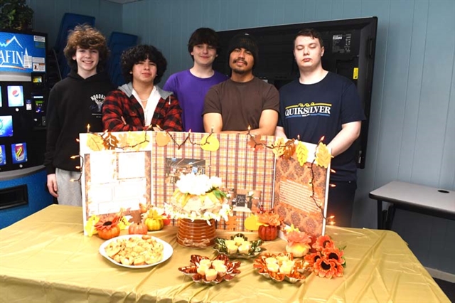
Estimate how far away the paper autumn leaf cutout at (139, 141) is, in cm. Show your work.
Opposite edges: (129, 145), (147, 145)
True size ≈ 8.0 cm
Size in the image = 147 - 129 = 18 px
Focal length ≈ 380 px
Depth = focal length · true size / size in the image = 380 · 8.0 / 18 = 168.9 cm
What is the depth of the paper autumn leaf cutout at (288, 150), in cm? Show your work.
Opposite edges: (292, 139), (287, 159)
True size ≈ 8.7 cm
Size in the image = √((292 - 287)² + (159 - 139)²) = 21 px
Depth = focal length · true size / size in the image = 380 · 8.7 / 21 = 157.4 cm
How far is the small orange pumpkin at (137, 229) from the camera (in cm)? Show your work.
Opposite edges: (128, 229), (147, 229)
True size ≈ 8.6 cm
Size in the image = 147 - 128 = 19 px
Depth = focal length · true size / size in the image = 380 · 8.6 / 19 = 172.0 cm
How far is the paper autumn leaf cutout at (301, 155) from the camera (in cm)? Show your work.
Opposite edges: (302, 142), (300, 165)
True size ≈ 9.2 cm
Size in the image = √((302 - 300)² + (165 - 142)²) = 23 px
Depth = focal length · true size / size in the image = 380 · 9.2 / 23 = 152.0 cm
